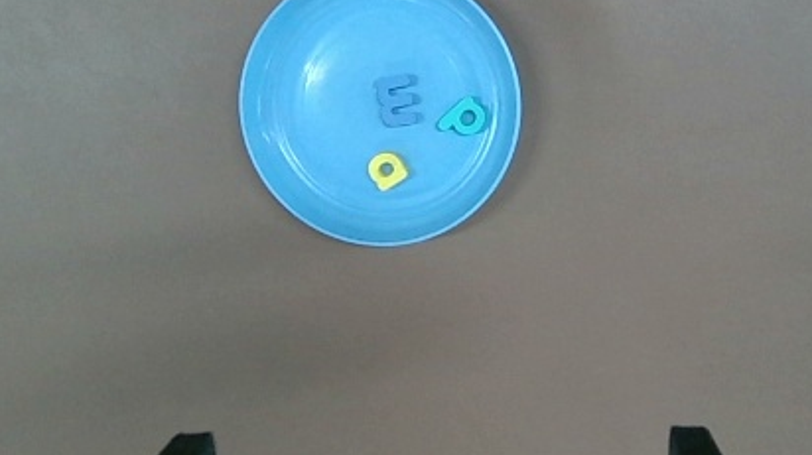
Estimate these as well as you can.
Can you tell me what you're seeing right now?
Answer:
I see a round blue plate holding three small letter-shaped pieces in blue, teal and yellow, on a plain greyish-brown surface, with two dark tips at the bottom edge of the view.
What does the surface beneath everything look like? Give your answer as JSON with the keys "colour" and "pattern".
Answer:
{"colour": "greyish-brown", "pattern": "plain"}
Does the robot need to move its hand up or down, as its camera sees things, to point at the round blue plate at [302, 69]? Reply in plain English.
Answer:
Looks like up.
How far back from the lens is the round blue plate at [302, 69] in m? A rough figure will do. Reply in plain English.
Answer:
Close to 0.55 metres.
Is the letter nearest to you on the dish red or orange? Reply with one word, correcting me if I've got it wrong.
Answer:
Yellow
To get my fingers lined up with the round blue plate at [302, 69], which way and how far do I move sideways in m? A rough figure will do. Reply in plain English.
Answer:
For the round blue plate at [302, 69]: 0.13 metres left.
